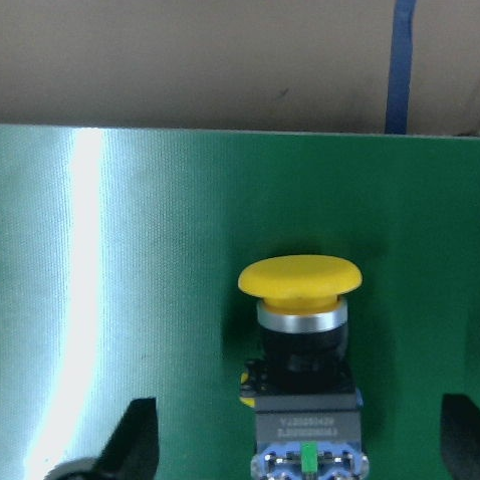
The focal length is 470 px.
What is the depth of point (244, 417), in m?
0.179
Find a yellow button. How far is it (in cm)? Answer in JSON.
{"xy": [296, 284], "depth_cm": 14.8}
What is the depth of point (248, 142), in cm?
16.6
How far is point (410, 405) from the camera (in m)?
0.175
